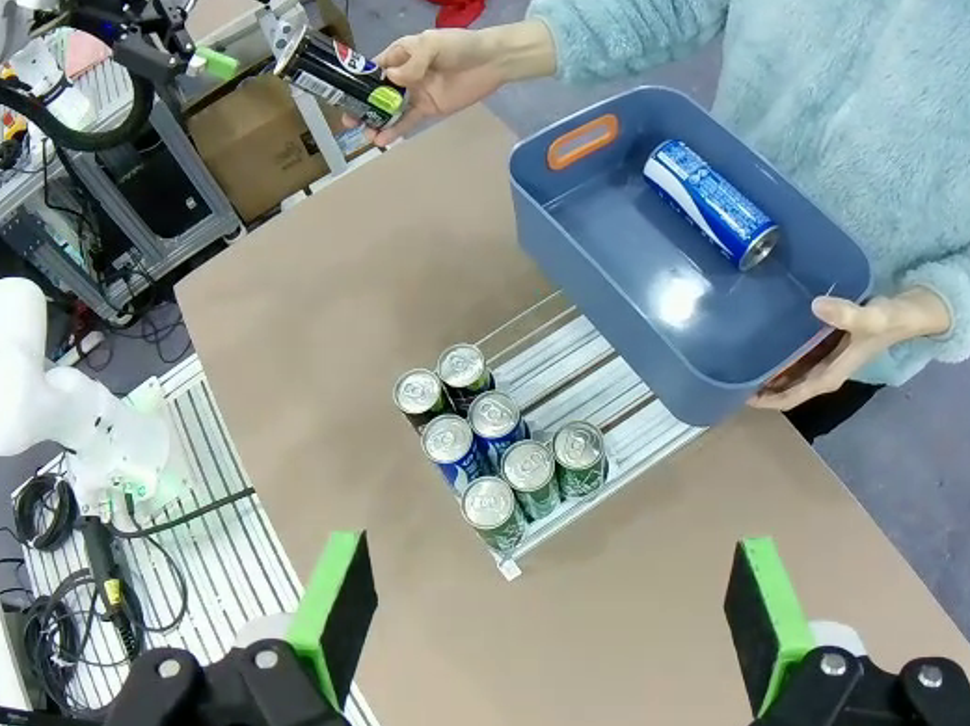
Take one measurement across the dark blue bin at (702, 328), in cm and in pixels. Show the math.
True size ≈ 28.7 cm
Opposite edges: (571, 117), (793, 360)
Apparent size = √((793 − 571)² + (360 − 117)²) = 329 px
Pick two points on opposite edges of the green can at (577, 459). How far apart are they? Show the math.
True size ≈ 5.0 cm
Opposite edges: (555, 463), (606, 455)
Apparent size = √((606 − 555)² + (463 − 455)²) = 52 px
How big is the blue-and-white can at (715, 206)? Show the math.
True size ≈ 13.7 cm
Opposite edges: (655, 151), (766, 253)
Apparent size = √((766 − 655)² + (253 − 151)²) = 151 px
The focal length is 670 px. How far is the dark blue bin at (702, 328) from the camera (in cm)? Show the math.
Depth = focal length × true size / apparent size = 670 × 28.7 / 329 = 58.4 cm
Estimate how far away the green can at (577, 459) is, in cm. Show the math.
Depth = focal length × true size / apparent size = 670 × 5.0 / 52 = 64.4 cm
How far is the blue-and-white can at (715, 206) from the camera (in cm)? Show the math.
Depth = focal length × true size / apparent size = 670 × 13.7 / 151 = 60.8 cm
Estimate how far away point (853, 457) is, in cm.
164.3
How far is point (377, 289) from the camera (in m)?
0.924
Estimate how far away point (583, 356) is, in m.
0.836
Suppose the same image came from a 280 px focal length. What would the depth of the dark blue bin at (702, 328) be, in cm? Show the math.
Depth = focal length × true size / apparent size = 280 × 28.7 / 329 = 24.4 cm
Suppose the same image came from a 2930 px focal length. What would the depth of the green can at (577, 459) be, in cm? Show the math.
Depth = focal length × true size / apparent size = 2930 × 5.0 / 52 = 281.7 cm
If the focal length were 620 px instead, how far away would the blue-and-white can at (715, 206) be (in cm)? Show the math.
Depth = focal length × true size / apparent size = 620 × 13.7 / 151 = 56.3 cm
